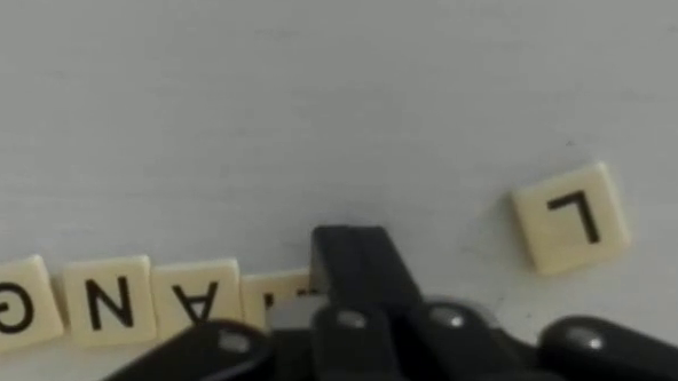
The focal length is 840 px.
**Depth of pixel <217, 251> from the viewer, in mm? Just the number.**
179

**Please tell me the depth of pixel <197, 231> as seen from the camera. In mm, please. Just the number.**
178

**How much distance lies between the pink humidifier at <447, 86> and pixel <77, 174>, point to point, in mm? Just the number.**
no pink humidifier in view

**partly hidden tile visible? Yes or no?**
yes

